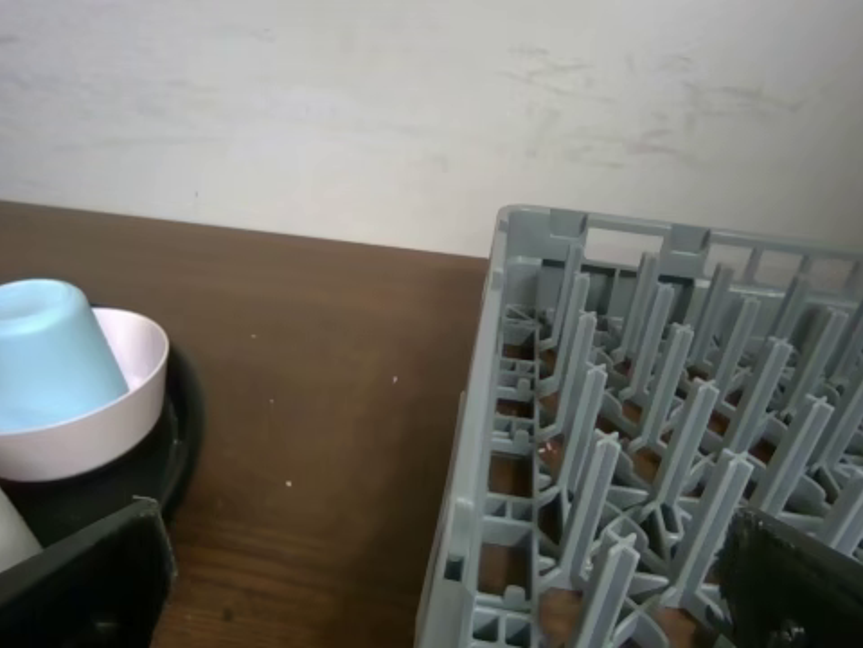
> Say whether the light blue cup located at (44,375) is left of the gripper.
Yes
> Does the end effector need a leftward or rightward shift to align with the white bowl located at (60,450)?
Left
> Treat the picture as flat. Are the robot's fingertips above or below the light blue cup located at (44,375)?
Below
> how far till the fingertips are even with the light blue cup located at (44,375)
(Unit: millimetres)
Approximately 174 mm
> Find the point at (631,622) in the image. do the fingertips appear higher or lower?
Higher
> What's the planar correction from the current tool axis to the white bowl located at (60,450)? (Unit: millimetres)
187 mm left, then 102 mm down
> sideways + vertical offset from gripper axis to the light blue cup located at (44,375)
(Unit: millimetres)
197 mm left, then 70 mm down
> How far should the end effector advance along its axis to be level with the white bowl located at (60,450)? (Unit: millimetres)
Approximately 155 mm
